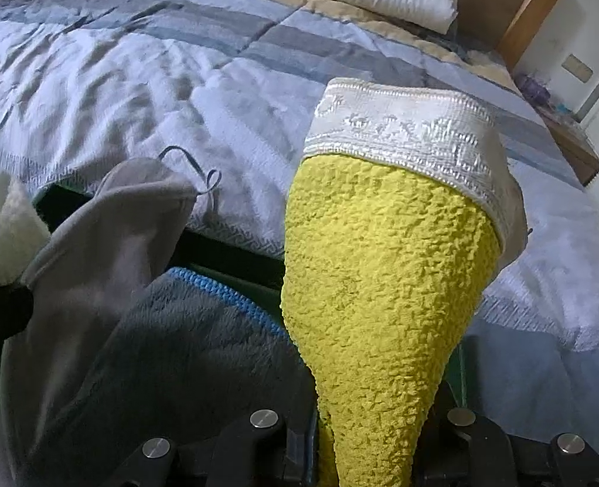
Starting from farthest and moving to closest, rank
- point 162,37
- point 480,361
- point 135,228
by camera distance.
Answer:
point 162,37 → point 480,361 → point 135,228

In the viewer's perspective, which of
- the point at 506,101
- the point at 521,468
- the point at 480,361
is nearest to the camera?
the point at 521,468

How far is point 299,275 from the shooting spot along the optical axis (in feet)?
0.278

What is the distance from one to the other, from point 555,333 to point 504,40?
5.568ft

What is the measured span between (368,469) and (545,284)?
0.359 metres

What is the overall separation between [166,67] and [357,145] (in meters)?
0.444

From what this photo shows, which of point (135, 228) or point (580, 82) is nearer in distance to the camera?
point (135, 228)

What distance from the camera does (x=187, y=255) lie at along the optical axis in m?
0.238

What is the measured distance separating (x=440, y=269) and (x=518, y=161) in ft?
1.912

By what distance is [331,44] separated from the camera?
2.125 ft

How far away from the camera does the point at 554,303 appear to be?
30.9 centimetres

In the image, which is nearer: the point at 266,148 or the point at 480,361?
the point at 480,361

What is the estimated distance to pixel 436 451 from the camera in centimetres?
6.6

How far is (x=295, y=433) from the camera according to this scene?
71 mm

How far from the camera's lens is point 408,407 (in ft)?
0.216

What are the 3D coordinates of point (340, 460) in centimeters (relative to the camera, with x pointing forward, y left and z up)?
(6.7, -0.7, -4.6)

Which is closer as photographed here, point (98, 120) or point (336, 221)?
point (336, 221)

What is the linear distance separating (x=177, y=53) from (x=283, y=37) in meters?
0.235

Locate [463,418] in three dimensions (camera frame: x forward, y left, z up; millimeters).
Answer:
(71, -36, -40)

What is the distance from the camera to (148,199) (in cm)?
19.5

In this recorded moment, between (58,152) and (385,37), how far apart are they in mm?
844

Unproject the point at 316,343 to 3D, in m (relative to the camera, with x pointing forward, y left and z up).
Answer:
(0.080, -0.003, -0.022)

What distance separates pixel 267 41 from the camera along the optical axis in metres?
0.572
